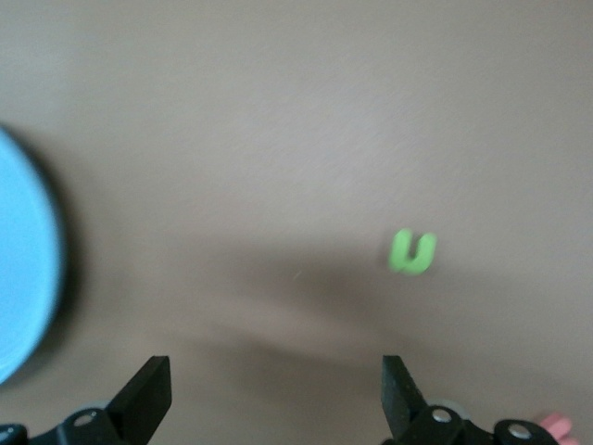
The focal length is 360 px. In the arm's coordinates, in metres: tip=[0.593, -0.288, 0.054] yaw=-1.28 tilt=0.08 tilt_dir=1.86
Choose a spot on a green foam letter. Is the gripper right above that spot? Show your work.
Green foam letter: at (400, 261)
Going straight down, the gripper lands at: (291, 315)
Error right in the picture: about 0.068 m
Error up in the picture: about 0.035 m
Picture right, in the arm's axes = (cos(yaw), sin(yaw)) = (cos(-1.28), sin(-1.28)) = (0.287, -0.958)
Picture up, in the arm's axes = (-sin(yaw), cos(yaw)) = (0.958, 0.287)
Move = error right * picture right + error up * picture up = 0.068 * (0.287, -0.958) + 0.035 * (0.958, 0.287) = (0.053, -0.055) m
Target = tip + move = (0.593, -0.288) + (0.053, -0.055) = (0.646, -0.343) m
Distance to move = sqrt(0.053^2 + (-0.055)^2) = 0.076 m
Lined up (within 0.02 m)? 0.076 >= 0.02, so no
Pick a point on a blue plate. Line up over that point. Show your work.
Blue plate: at (31, 243)
Going straight down, the gripper lands at: (291, 315)
Error right in the picture: about -0.168 m
Error up in the picture: about 0.049 m
Picture right, in the arm's axes = (cos(yaw), sin(yaw)) = (cos(-1.28), sin(-1.28)) = (0.287, -0.958)
Picture up, in the arm's axes = (-sin(yaw), cos(yaw)) = (0.958, 0.287)
Move = error right * picture right + error up * picture up = -0.168 * (0.287, -0.958) + 0.049 * (0.958, 0.287) = (-0.001, 0.175) m
Target = tip + move = (0.593, -0.288) + (-0.001, 0.175) = (0.592, -0.113) m
Distance to move = sqrt((-0.001)^2 + 0.175^2) = 0.175 m
Lined up to begin with (within 0.02 m)? 0.175 >= 0.02, so no
